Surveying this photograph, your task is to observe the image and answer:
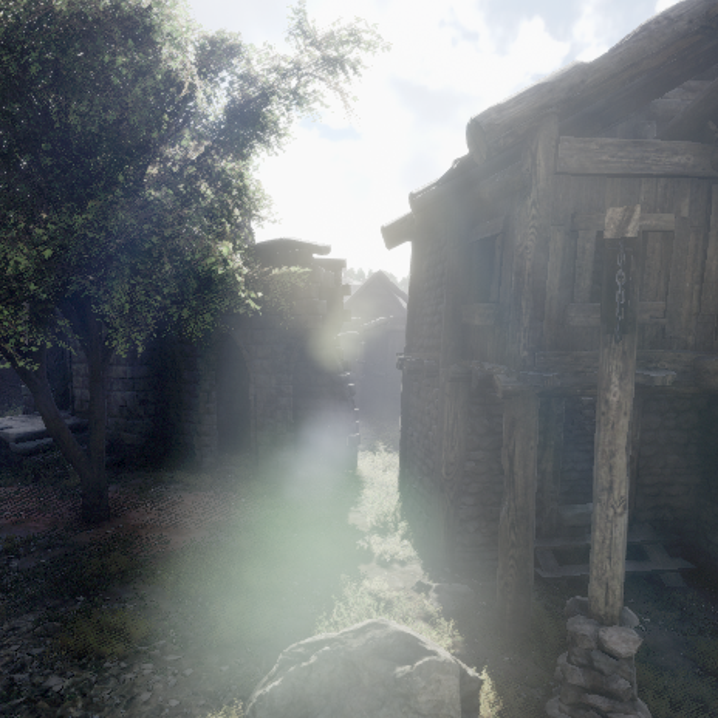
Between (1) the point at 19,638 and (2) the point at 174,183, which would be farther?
(2) the point at 174,183

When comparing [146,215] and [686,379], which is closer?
[686,379]

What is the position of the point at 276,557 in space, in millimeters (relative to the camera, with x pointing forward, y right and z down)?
(8537, -1483, 3538)

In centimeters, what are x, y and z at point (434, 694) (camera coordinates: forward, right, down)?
(435, 67, 303)

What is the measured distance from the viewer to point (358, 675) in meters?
4.65

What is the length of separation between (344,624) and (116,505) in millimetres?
7377

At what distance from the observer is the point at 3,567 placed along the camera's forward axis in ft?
25.2

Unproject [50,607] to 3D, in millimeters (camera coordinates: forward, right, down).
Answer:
(6661, -4405, 3542)

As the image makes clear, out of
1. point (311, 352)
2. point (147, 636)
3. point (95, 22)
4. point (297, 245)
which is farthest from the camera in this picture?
point (311, 352)

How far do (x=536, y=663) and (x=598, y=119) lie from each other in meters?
8.39

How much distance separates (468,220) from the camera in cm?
851

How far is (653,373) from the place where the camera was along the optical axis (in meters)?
6.33

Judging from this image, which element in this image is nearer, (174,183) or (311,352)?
(174,183)

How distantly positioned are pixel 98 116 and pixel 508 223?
616cm

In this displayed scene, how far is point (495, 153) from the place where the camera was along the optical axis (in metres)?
6.46

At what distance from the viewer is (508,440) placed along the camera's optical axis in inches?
260

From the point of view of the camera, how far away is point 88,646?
582 cm

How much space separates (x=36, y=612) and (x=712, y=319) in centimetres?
1013

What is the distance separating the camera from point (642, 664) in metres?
6.03

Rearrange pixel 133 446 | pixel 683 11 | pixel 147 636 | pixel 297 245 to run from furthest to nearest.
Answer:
pixel 133 446 > pixel 297 245 > pixel 683 11 > pixel 147 636

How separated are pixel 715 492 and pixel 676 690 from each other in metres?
4.69

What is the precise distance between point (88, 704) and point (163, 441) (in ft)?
37.7

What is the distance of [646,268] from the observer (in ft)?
22.1
